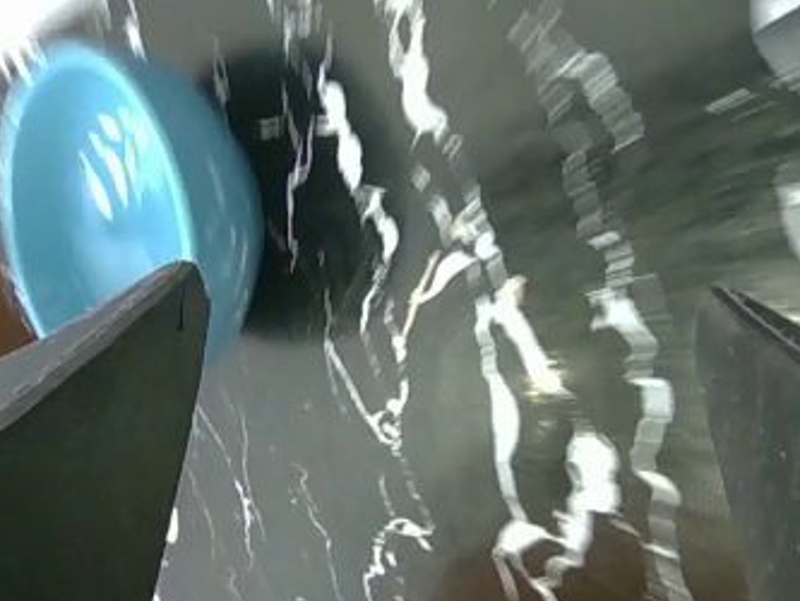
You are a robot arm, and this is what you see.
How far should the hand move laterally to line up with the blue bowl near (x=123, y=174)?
116 millimeters left
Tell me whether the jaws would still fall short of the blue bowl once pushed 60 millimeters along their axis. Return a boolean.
true
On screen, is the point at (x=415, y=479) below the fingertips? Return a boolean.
true
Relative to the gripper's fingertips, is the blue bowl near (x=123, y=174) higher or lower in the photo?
higher
